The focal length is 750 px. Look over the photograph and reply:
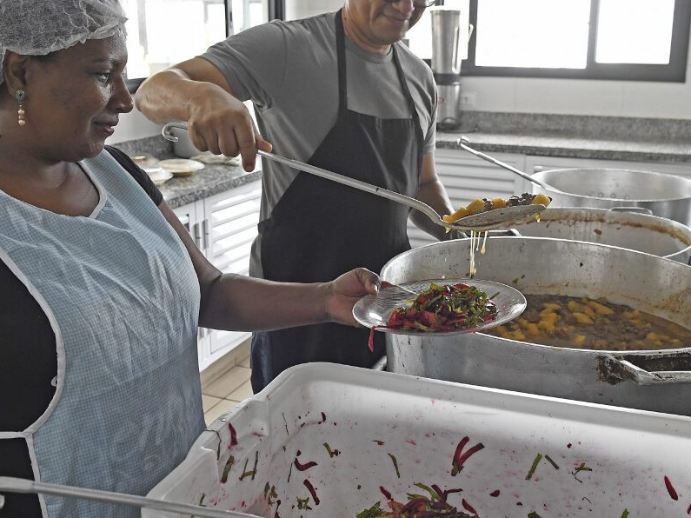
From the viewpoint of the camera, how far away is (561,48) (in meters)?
4.56

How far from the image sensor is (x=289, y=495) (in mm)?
1129

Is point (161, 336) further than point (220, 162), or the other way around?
point (220, 162)

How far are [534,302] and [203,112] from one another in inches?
34.3

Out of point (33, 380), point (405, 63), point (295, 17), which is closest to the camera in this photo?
point (33, 380)

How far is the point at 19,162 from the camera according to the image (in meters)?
1.09

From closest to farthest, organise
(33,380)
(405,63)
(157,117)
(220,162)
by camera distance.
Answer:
1. (33,380)
2. (157,117)
3. (405,63)
4. (220,162)

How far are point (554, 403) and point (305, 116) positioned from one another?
111cm

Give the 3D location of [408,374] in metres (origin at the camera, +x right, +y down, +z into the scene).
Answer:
(0.10, 0.19, 1.26)

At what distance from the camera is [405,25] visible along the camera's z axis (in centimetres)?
192

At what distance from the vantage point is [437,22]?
13.6ft

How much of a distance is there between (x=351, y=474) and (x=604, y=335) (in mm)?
717

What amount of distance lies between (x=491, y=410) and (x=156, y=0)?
3.34 m

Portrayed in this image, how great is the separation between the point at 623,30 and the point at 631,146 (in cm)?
80

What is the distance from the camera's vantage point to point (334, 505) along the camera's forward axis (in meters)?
1.16

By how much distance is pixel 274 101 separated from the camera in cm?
189

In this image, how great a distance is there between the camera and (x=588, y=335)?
1581mm

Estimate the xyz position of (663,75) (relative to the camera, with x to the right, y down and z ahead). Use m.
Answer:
(1.83, -1.06, 4.31)

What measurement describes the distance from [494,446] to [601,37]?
3939 millimetres

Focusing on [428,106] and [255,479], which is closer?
[255,479]

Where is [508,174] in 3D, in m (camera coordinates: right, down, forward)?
(0.89, -0.46, 4.07)

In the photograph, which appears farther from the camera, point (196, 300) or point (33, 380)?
point (196, 300)

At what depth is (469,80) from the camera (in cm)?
474
